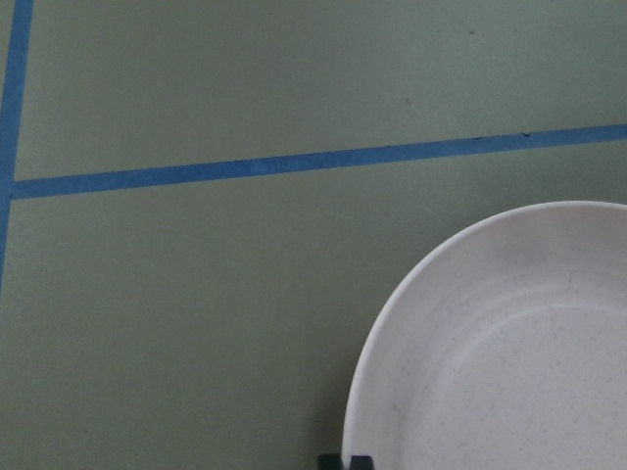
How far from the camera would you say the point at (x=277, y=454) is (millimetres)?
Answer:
180
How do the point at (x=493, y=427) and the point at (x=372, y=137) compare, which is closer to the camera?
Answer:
point at (x=493, y=427)
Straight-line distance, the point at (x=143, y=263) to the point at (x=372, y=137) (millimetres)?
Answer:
132
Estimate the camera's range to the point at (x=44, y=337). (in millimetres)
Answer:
190
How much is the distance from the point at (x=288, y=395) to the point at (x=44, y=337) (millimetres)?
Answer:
105
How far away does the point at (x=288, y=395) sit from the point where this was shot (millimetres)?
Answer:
189
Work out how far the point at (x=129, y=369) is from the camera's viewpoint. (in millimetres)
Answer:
188
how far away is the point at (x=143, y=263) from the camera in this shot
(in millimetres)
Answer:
206
